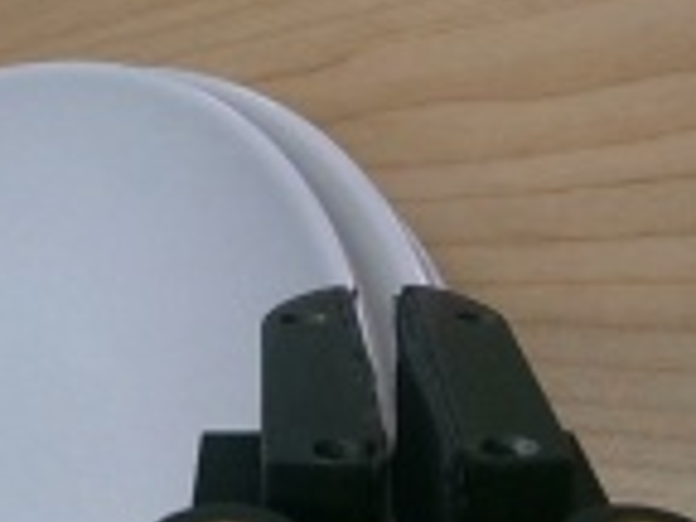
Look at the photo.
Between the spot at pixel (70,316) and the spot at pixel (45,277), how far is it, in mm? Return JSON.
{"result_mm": 9}
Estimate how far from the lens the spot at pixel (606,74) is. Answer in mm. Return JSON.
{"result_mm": 167}
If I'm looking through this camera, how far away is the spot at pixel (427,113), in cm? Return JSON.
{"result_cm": 18.0}
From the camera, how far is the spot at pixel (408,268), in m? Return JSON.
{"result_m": 0.125}
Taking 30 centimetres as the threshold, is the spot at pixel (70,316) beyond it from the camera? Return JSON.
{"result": false}
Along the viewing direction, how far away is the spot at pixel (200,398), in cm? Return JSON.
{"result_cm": 14.3}
